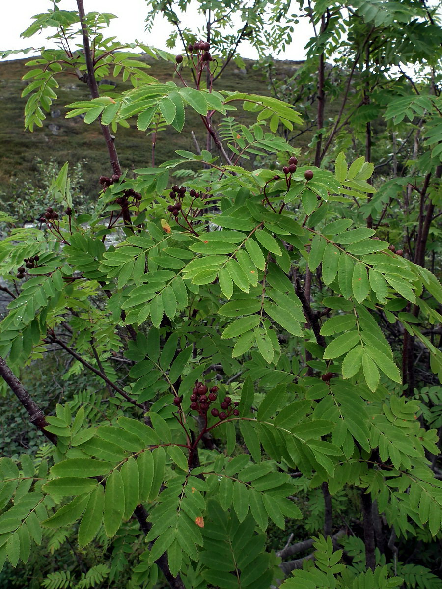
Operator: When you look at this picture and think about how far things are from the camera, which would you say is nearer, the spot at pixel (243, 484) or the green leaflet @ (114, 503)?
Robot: The green leaflet @ (114, 503).
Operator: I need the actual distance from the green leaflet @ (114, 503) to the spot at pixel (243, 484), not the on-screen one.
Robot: Around 0.108 metres.
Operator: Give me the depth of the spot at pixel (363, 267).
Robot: Around 0.310 metres.
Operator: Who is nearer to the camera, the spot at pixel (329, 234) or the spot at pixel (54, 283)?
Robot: The spot at pixel (329, 234).
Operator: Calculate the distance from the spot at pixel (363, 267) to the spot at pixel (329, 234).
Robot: Around 0.043 metres.
